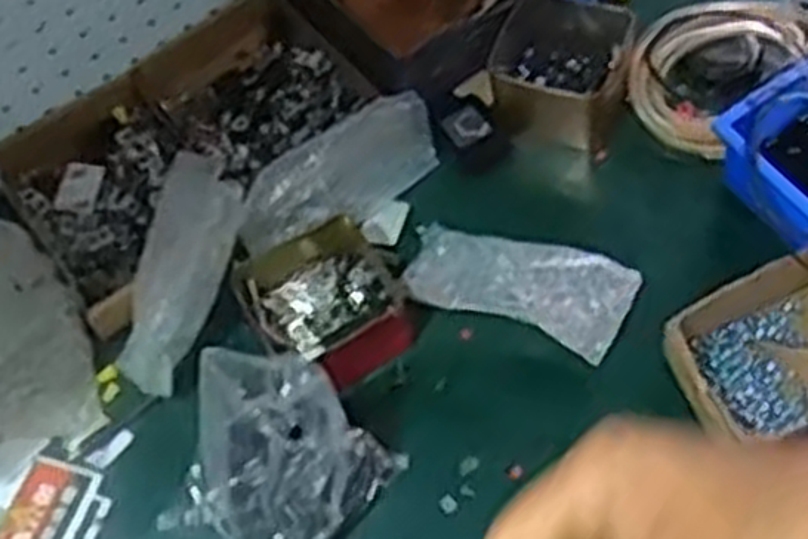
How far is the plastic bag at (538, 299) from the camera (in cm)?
83.9
